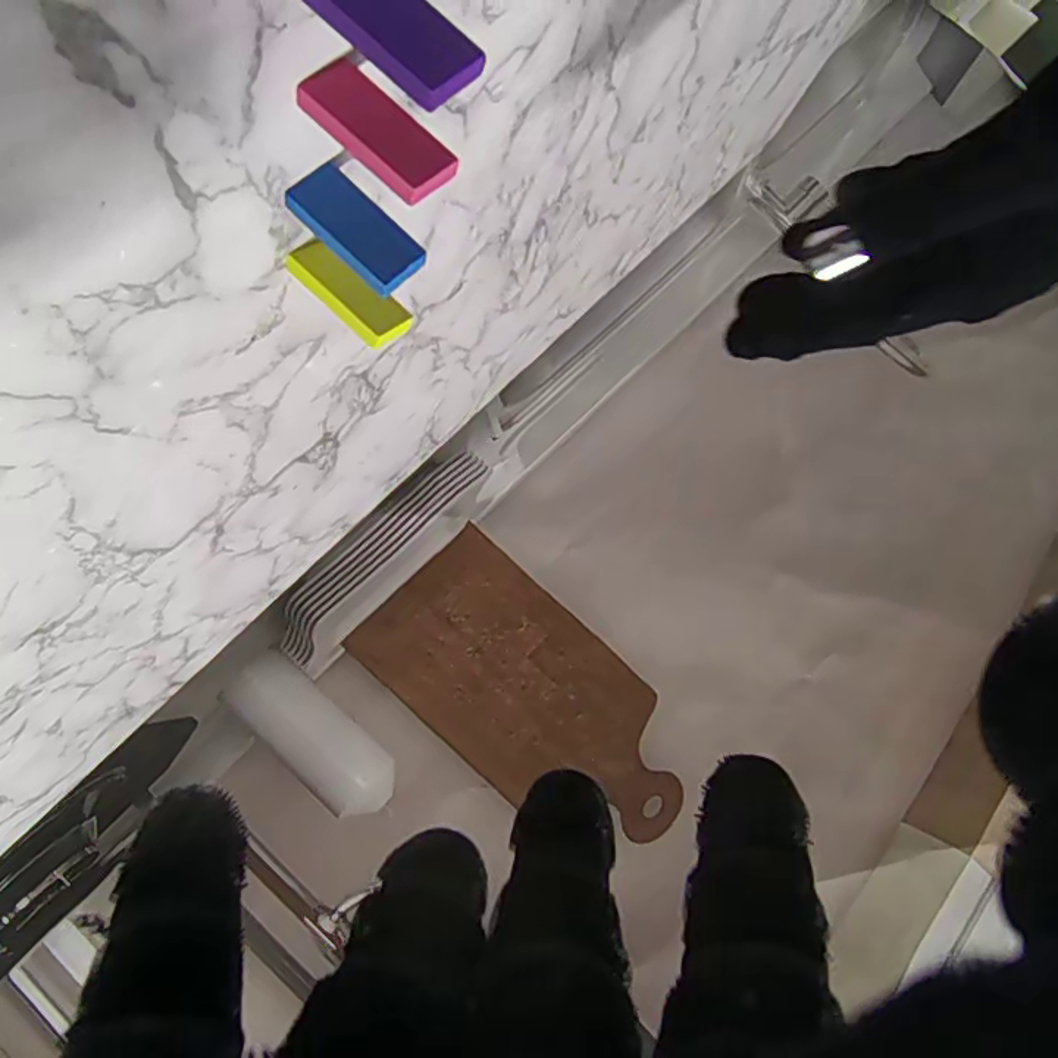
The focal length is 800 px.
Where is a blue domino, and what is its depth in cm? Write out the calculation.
Position in the image: (338, 210)
Edges: (302, 179), (406, 276)
Size in pixels = sqrt((406 - 302)^2 + (276 - 179)^2) = 142 px
Real size: about 4.5 cm
Distance from the camera = focal length * real size / size in pixels = 800 * 4.5 / 142 = 25.4 cm
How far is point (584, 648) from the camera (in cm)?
73.1
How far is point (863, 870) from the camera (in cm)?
70.9
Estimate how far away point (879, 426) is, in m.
0.882
